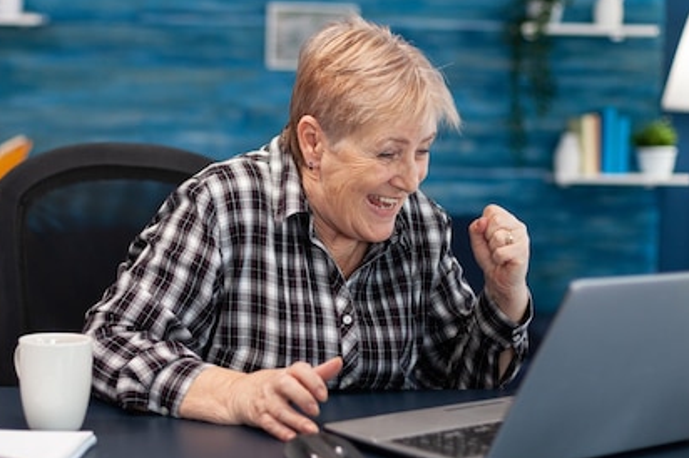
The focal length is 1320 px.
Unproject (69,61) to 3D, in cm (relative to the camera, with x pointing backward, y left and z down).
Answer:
(-517, 108, -66)

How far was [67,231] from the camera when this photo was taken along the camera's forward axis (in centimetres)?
202

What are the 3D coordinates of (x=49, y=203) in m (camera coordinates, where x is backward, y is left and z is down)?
(-2.01, 0.45, -0.04)

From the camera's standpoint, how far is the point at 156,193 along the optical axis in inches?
81.7

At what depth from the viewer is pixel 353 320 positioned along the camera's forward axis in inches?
74.1

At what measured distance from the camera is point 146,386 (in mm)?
1559

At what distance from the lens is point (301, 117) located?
189cm

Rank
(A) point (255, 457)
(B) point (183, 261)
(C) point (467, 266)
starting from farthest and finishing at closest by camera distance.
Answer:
(C) point (467, 266), (B) point (183, 261), (A) point (255, 457)

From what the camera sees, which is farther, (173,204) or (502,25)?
(502,25)

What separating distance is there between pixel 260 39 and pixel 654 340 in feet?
13.6

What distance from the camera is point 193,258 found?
5.86 feet

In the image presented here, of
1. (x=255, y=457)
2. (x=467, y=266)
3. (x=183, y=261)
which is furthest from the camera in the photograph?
(x=467, y=266)

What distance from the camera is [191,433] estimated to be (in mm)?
1450

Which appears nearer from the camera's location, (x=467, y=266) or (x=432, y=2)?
(x=467, y=266)

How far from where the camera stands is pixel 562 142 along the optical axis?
5.24 metres

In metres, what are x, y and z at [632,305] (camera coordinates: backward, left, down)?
(-1.17, -0.25, 0.07)

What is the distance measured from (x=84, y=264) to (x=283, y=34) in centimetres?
333

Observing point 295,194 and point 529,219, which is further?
point 529,219

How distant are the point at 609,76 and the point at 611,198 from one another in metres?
0.50

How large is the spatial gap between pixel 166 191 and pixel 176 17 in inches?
128

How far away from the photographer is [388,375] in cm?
193

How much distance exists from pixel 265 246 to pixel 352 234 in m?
0.12

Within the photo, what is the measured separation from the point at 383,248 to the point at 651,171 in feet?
11.3
